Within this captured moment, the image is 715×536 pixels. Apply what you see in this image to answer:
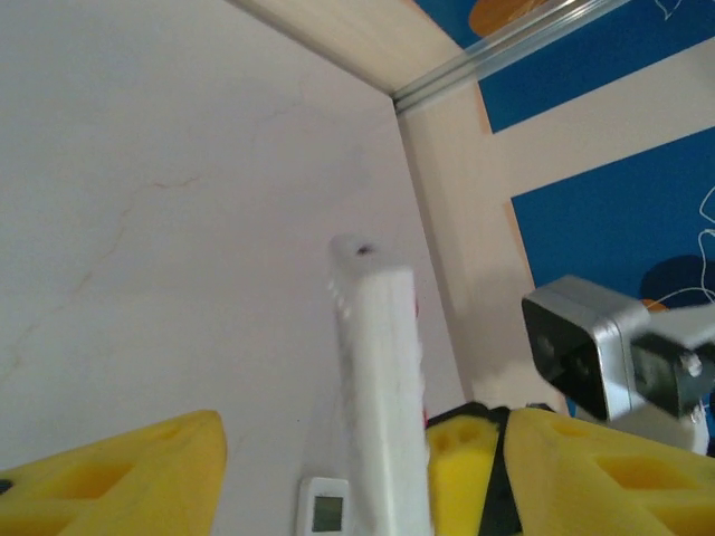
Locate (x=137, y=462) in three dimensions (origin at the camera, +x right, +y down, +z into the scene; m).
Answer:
(-0.035, 0.031, 0.070)

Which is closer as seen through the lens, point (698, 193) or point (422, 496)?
point (422, 496)

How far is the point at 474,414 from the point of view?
0.196m

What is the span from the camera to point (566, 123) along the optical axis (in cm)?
65.5

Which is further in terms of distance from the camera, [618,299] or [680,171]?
[680,171]

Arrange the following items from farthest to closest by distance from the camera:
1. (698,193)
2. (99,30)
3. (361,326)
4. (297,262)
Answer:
(698,193) > (297,262) > (99,30) > (361,326)

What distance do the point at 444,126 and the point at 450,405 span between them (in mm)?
467

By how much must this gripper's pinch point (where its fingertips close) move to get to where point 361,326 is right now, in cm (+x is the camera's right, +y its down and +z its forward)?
(-0.1, -2.0, 1.4)

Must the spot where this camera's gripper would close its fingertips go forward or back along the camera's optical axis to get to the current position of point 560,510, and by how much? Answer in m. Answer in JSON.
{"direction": "back", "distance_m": 0.025}

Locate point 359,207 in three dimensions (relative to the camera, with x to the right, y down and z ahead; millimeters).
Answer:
(1, -78, 572)

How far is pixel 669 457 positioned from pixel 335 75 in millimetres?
629

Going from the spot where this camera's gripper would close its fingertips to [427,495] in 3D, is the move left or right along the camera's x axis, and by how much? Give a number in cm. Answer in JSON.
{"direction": "right", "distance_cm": 1.8}

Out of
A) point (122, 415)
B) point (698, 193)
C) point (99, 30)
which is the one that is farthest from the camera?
point (698, 193)

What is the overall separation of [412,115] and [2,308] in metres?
0.699

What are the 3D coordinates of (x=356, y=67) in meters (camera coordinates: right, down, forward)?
(-0.002, -0.313, 0.685)

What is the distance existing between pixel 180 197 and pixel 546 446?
34.8cm

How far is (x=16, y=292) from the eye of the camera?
25.3 cm

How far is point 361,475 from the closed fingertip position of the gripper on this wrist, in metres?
0.032

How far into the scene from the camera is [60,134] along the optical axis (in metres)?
0.296

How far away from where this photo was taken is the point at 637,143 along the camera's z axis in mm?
603

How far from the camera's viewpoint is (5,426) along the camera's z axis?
233 millimetres

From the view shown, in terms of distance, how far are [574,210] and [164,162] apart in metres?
0.562

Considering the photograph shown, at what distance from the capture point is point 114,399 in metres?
0.279

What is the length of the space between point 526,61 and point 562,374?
662mm

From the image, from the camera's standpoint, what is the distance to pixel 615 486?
0.061 metres

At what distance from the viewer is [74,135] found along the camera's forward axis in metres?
0.303

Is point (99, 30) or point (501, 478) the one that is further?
point (99, 30)
